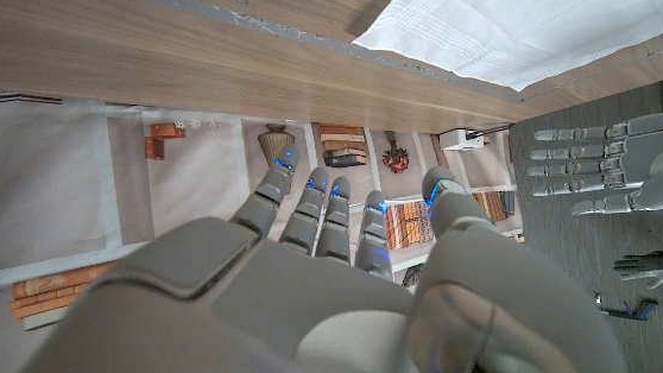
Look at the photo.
<question>distance camera the cloth at pixel (487, 31)
(in m) Format: JSON</question>
<answer>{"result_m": 0.309}</answer>
<question>distance camera the point at (153, 89)
(in m) Format: JSON</question>
<answer>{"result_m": 0.394}</answer>
<question>distance camera the point at (269, 102)
(in m) Format: JSON</question>
<answer>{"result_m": 0.471}</answer>
